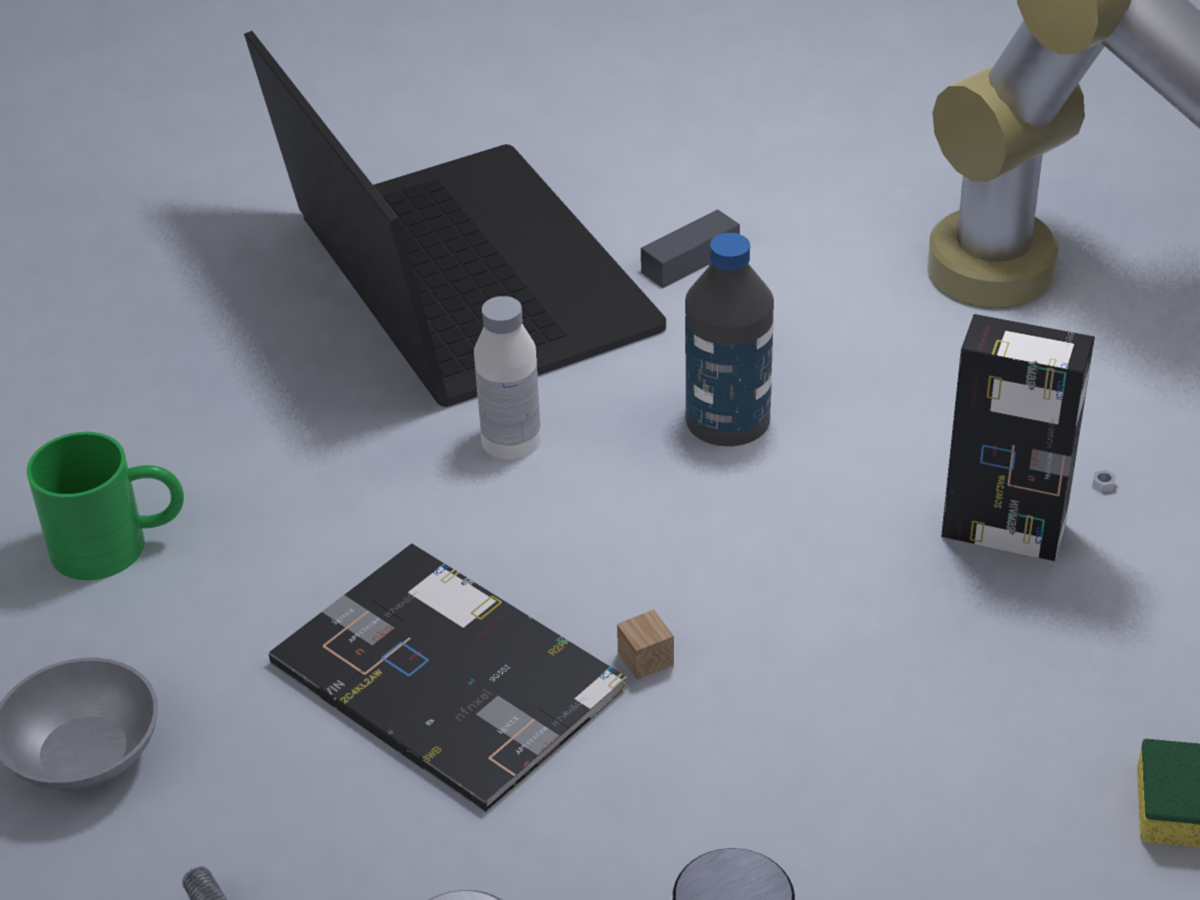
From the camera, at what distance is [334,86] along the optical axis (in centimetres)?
213.7

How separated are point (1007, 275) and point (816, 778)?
547 millimetres

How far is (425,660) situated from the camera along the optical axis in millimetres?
1543

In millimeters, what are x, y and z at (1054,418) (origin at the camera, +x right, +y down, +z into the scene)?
(319, -22, 1528)

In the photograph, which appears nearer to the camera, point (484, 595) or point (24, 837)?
point (24, 837)

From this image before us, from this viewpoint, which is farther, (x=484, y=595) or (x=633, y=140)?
(x=633, y=140)

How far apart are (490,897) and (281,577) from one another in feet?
1.420

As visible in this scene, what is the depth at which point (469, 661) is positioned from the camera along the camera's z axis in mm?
1541

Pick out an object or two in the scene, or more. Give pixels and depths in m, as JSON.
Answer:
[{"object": "bottle", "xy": [507, 382], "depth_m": 1.665}, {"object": "laptop", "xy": [455, 249], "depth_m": 1.907}]

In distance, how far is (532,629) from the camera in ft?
5.127

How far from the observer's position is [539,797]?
1461 millimetres

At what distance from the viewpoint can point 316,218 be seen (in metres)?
1.905

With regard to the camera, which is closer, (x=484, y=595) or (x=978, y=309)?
(x=484, y=595)

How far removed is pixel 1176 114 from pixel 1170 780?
0.851 metres

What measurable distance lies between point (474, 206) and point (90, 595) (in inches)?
21.33

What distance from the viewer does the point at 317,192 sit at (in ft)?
6.050

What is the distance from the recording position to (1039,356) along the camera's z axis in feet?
4.946

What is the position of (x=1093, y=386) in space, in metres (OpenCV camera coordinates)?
(0.400, -0.052, 1.764)
